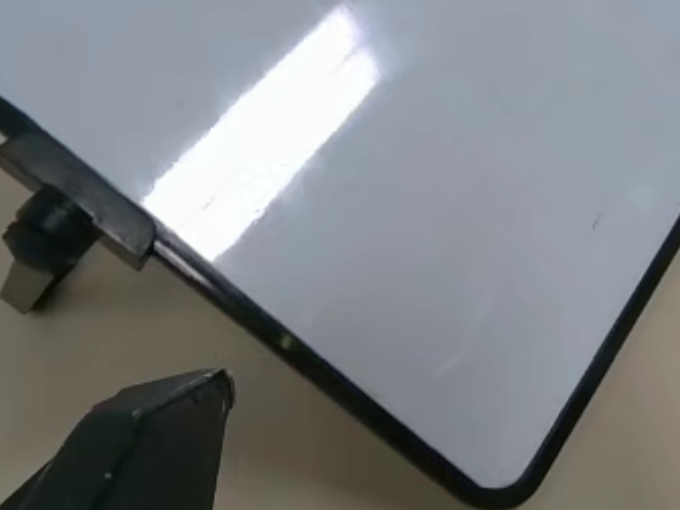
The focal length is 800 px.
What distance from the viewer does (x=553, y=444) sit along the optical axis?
0.152 metres

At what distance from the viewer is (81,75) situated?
147mm

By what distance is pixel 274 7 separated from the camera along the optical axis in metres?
0.161

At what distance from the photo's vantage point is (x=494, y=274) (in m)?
0.161

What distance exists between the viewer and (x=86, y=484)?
0.068m

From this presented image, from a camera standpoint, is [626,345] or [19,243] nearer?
[19,243]

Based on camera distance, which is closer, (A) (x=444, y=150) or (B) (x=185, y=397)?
(B) (x=185, y=397)

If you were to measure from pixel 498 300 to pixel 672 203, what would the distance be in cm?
5.5

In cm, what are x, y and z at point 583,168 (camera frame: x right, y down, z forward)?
(5.4, -1.9, 17.6)

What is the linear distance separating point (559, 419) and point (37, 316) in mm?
131

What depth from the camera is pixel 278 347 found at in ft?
0.473

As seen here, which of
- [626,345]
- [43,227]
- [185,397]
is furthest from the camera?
[626,345]

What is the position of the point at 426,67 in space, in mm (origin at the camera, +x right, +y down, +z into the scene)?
(18, -38, 168)

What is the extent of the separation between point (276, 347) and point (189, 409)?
0.176 feet

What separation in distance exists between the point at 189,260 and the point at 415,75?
6.1 centimetres

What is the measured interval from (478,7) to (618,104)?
4.0 centimetres

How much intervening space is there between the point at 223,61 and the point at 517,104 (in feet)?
0.205

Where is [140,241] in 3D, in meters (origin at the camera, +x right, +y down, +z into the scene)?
(-0.033, -0.002, 0.139)

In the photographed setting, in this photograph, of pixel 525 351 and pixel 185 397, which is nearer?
pixel 185 397

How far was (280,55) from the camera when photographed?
159mm

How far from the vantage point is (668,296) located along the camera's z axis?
0.638 feet

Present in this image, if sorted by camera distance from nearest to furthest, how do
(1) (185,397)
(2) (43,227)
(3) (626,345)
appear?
(1) (185,397)
(2) (43,227)
(3) (626,345)

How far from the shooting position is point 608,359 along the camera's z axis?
0.163 m
